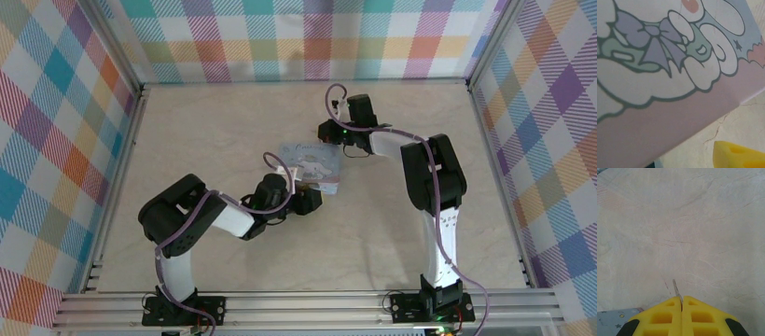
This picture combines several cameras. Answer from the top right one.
**Question:** Which is at a greater distance from the camera, the spot at (747, 103) or the spot at (697, 163)?
**Answer:** the spot at (747, 103)

**Question:** How far into the scene is the spot at (704, 137), counting from the camera (inches)?
**Answer:** 6 inches

**Question:** Taking 14 inches as the threshold, is the spot at (744, 111) beyond it from the camera? (yes/no)
**Answer:** no

**Question:** I need to know: is the spot at (752, 102) over 20 inches from the camera? (yes/no)
**Answer:** no

**Question:** Give me the range from the camera to the spot at (703, 161). [inches]
**Answer:** 6 inches

**Question:** Any idea how far the spot at (697, 163) is from the spot at (752, 102) (inches)?
**Answer:** 5 inches

